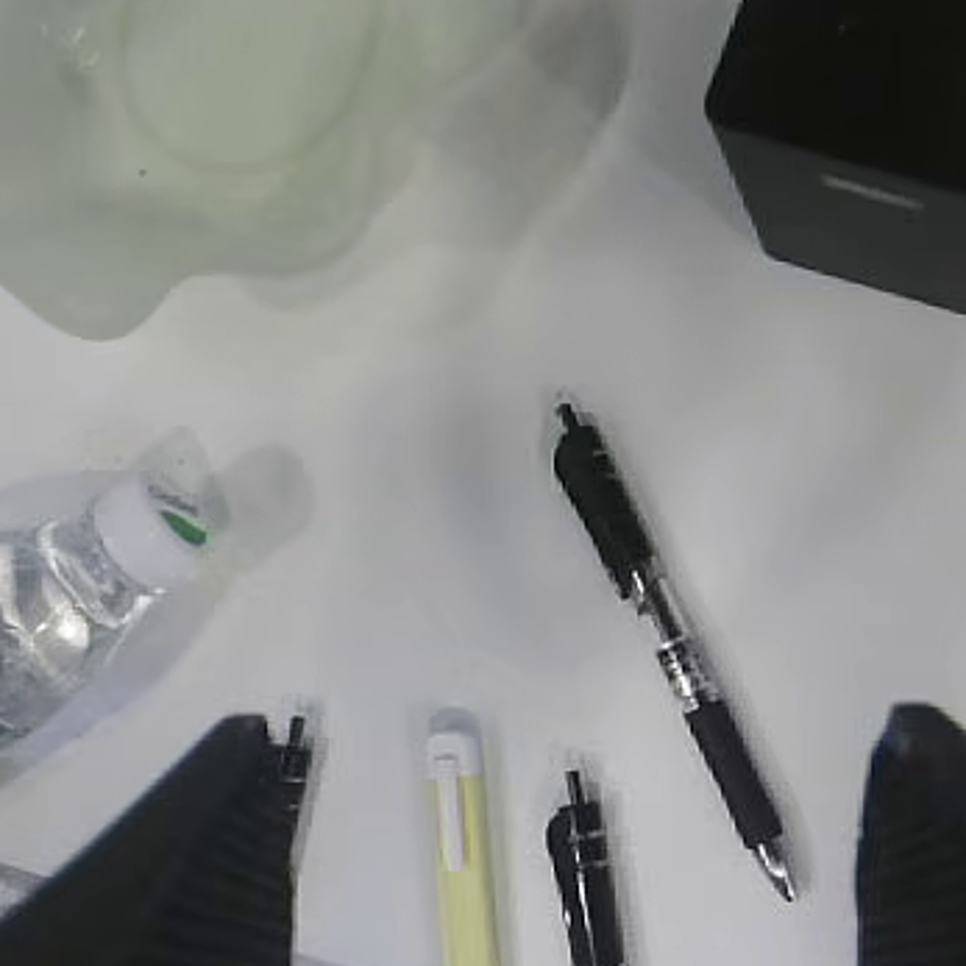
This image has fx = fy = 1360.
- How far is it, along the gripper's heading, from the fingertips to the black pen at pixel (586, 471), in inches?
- 10 inches
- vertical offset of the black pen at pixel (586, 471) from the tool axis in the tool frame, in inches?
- down by 4 inches
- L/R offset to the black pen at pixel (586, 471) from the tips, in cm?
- 1 centimetre to the right
